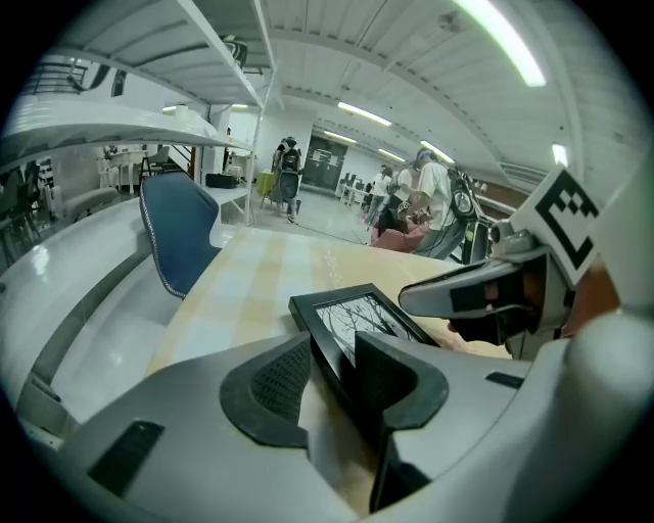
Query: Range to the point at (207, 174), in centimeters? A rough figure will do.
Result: Maybe 107 cm.
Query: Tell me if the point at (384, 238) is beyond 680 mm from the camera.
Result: yes
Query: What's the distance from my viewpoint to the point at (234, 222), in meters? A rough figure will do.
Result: I'd estimate 2.09 m.
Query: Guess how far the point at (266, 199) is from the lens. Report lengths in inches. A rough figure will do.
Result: The camera is 139 in from the point at (266, 199).
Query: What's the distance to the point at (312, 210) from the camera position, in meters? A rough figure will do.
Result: It's about 3.63 m away.
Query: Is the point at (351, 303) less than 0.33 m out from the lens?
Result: yes
